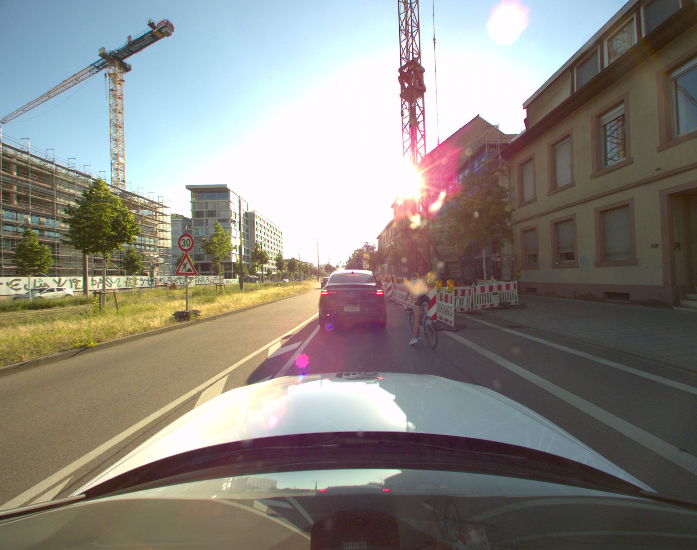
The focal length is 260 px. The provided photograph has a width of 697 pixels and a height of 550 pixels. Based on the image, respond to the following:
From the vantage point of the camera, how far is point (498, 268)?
59.6 ft

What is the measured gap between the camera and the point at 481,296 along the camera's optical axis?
11.5 m

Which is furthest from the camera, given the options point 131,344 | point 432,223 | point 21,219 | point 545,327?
point 21,219

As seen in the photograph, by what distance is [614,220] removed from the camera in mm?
9978

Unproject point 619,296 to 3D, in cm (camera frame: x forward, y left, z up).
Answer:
(984, -1006, -85)

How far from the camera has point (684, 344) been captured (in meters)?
5.05

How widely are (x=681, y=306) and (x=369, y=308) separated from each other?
957 centimetres

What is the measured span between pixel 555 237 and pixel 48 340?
712 inches

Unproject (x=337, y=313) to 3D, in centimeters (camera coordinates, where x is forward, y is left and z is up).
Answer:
(712, 45, -109)

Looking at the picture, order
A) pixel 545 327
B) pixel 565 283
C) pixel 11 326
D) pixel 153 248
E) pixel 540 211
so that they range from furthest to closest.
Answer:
pixel 153 248
pixel 540 211
pixel 565 283
pixel 11 326
pixel 545 327

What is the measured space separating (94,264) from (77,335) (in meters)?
57.8

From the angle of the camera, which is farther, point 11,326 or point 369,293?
point 11,326

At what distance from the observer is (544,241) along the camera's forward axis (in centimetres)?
1325

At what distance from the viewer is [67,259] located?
1685 inches

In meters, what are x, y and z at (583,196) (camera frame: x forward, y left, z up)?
(11.01, -9.74, 3.21)

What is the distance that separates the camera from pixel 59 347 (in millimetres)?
5413

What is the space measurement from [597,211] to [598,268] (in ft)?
7.40

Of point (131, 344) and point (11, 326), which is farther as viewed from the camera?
point (11, 326)

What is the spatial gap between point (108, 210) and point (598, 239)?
65.6ft

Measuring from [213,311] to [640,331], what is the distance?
42.4 ft

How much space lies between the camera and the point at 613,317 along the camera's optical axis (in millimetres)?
7732

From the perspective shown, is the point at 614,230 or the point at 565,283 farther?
the point at 565,283

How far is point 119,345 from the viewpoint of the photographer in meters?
5.88
